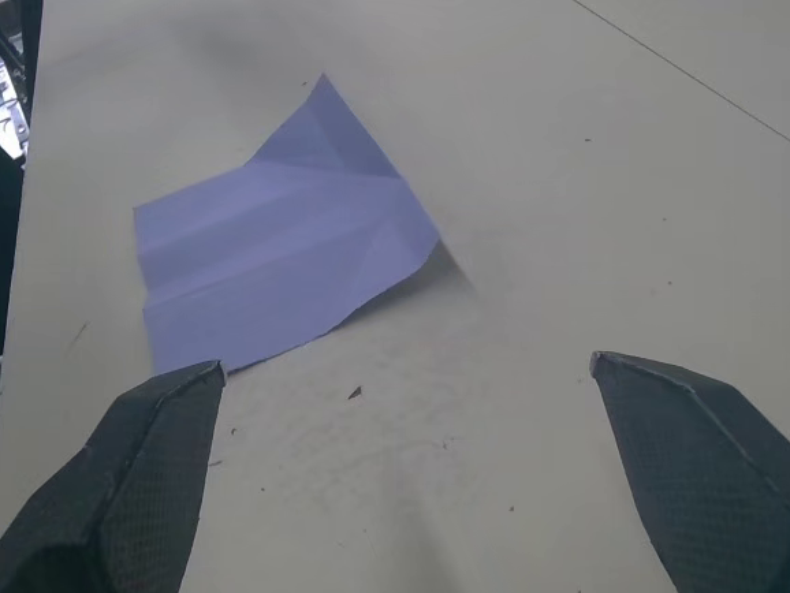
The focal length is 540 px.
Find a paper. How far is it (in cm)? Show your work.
Location: (259, 257)
Opposite edges: (148, 331), (387, 161)
Size in pixels = √((387 - 148)² + (331 - 161)²) = 293 px
Actual size ≈ 13.3 cm
Depth = focal length · actual size / size in pixels = 540 · 13.3 / 293 = 24.5 cm
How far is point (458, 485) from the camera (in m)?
0.166
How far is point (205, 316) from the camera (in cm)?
22.8
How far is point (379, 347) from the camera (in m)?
0.200
